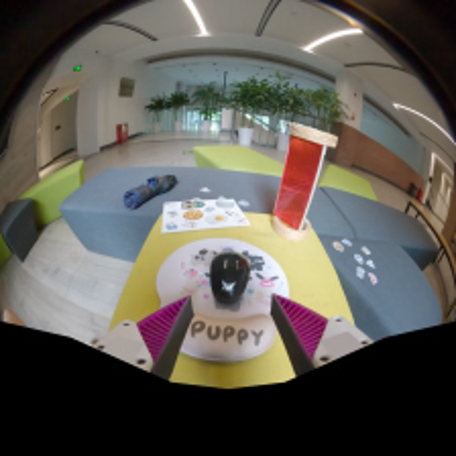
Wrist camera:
Query: How wide is the black mouse, so I know how far to open the claw?
Result: 0.05 meters
Query: How far into the scene is the black mouse, counting from the camera?
Result: 0.25 meters
Query: how long is the thing, the black mouse
Result: 0.08 meters
